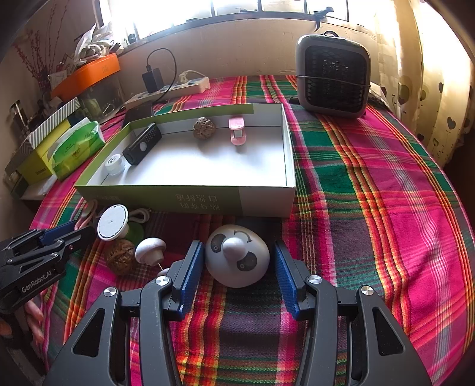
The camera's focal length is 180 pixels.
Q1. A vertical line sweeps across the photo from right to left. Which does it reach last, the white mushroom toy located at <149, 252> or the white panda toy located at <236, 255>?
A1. the white mushroom toy

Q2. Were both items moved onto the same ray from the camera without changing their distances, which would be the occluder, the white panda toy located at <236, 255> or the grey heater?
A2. the white panda toy

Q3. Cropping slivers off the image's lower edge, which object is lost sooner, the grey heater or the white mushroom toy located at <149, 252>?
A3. the white mushroom toy

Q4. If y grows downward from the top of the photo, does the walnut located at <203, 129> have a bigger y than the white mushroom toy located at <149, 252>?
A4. no

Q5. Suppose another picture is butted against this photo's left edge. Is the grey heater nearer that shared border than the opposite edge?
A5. no

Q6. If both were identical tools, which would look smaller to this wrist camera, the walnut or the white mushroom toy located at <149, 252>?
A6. the walnut

